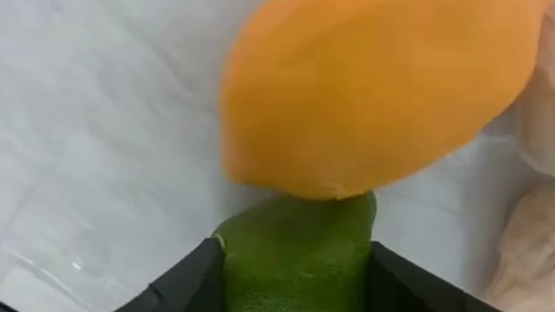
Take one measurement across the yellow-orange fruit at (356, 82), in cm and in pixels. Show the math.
Actual span: about 5.7 cm
Opposite edges: (223, 82), (526, 82)
Span in the image = 526 - 223 = 303 px
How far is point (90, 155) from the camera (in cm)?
12.5
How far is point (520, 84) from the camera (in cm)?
7.3
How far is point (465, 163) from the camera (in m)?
0.124
